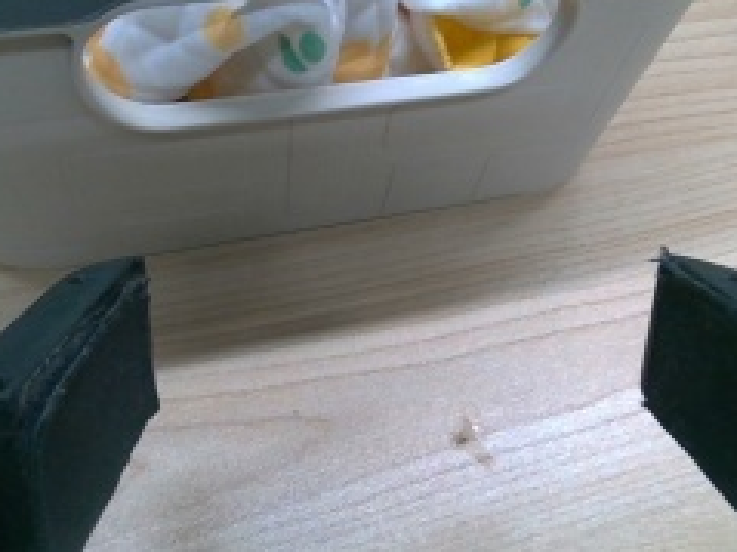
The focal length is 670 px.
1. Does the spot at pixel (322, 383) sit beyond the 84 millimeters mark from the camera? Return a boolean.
true
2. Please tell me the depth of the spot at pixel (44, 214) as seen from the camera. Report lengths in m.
0.134
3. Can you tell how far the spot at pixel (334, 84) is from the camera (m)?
0.138
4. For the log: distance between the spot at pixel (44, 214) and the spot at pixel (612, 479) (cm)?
13.2
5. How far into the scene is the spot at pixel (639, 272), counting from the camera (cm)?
17.7
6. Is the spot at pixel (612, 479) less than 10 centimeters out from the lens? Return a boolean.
false
